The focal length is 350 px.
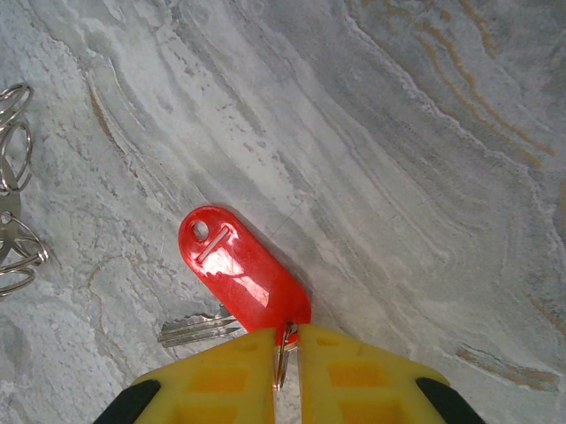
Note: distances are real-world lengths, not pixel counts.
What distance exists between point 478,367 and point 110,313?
117 mm

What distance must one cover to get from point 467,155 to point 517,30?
0.03 metres

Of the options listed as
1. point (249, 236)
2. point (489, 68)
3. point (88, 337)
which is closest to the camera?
point (489, 68)

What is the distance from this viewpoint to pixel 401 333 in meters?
0.09

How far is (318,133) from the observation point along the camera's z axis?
3.61 inches

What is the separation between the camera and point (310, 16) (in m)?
0.09

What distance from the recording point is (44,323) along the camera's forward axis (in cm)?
13.1

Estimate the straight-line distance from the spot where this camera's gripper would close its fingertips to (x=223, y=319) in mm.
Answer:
26

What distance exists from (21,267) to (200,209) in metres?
0.08

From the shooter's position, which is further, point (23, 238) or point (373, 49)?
point (23, 238)

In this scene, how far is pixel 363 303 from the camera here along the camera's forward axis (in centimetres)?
9.6

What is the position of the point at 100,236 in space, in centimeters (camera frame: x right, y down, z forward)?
(-6.3, 0.8, 11.7)

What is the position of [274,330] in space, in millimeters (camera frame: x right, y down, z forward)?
(-2, 31, 89)

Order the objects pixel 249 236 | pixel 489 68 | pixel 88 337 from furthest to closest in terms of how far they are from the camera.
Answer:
pixel 88 337 > pixel 249 236 > pixel 489 68

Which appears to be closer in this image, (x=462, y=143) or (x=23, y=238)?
(x=462, y=143)

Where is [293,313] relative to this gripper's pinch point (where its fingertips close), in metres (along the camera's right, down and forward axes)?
(0.002, -0.007, 0.005)

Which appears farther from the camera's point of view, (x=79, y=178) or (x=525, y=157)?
(x=79, y=178)

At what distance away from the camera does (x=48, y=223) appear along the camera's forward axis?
12.2 centimetres

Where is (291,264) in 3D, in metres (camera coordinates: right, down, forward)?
(0.002, 0.015, 0.100)

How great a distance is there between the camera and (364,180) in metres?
0.09

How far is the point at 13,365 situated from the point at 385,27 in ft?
0.59

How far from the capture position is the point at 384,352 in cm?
7.3

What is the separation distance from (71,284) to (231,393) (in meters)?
0.09

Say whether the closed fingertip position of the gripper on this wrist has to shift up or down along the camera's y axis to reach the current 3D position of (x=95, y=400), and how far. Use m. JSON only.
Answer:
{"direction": "down", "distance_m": 0.036}

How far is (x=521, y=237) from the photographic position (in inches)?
3.25

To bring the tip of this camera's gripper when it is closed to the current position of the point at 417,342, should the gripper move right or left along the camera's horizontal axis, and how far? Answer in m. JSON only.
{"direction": "right", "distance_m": 0.035}
